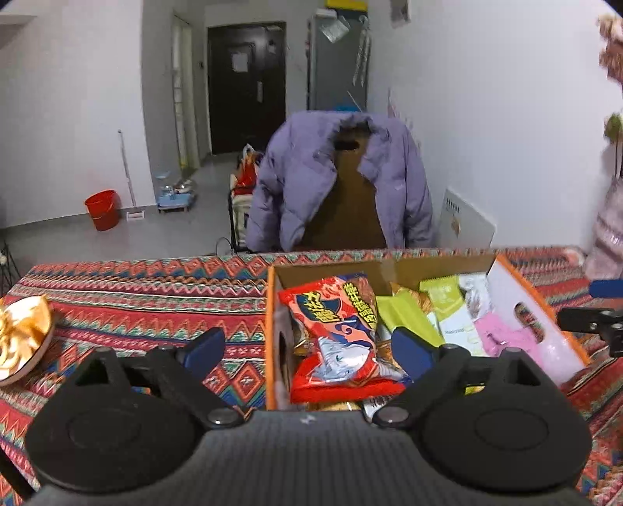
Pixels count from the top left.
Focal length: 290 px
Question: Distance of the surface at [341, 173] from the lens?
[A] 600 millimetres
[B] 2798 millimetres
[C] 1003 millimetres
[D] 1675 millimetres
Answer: [C] 1003 millimetres

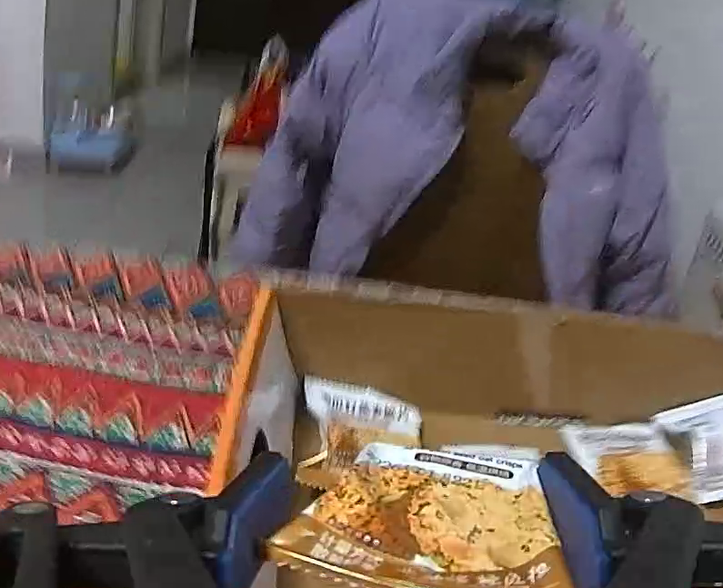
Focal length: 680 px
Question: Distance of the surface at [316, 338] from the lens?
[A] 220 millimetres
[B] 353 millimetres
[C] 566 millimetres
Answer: [B] 353 millimetres

